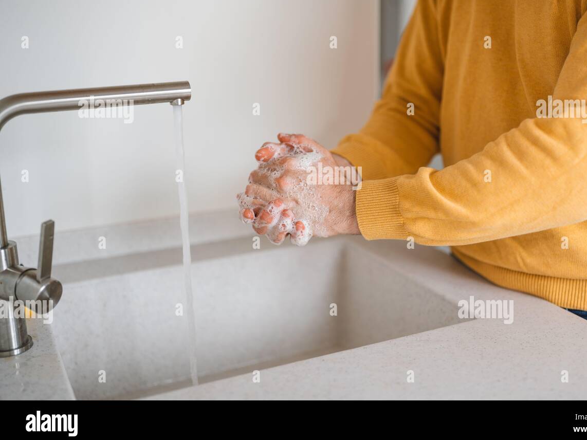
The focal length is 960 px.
**Question:** check: width of the faucet lever handle < 1 inch?
**Answer:** yes

**Question:** How long is the running water stream physically, in inches?
**Answer:** 13.3 inches

**Question:** Compute the depth of the ribbed sleeve cuff at x=380, y=210 in camera coordinates. (Unit: inches)
**Answer:** 42.7 inches

**Question:** How big is the ribbed sleeve cuff at x=380, y=210 along its longest side, in inches?
**Answer:** 3.2 inches

